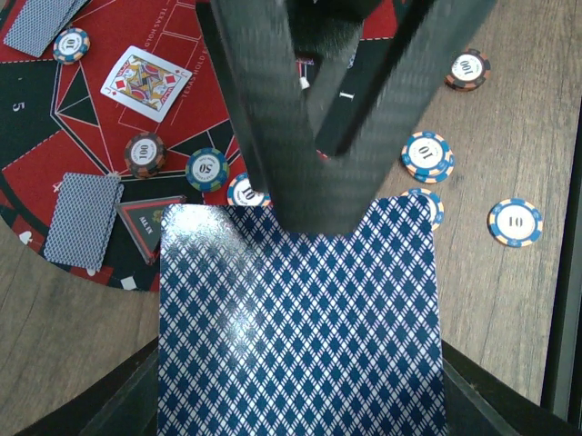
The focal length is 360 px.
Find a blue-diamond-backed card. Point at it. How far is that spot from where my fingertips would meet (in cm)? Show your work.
Where the fingertips would meet: at (296, 350), depth ≈ 9.5 cm
Blue-diamond-backed card: at (294, 333), depth ≈ 7.5 cm
Forward = object depth - fingertip depth = 7.5 - 9.5 = -2.0 cm
Right of the fingertips ≈ -0.1 cm
Down from the fingertips ≈ -1.1 cm
Total distance = √(forward² + right² + down²) = √((-2.0)² + (-0.1)² + (-1.1)²) = 2.3 cm
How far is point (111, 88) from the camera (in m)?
0.371
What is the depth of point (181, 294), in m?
0.076
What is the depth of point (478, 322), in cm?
27.7
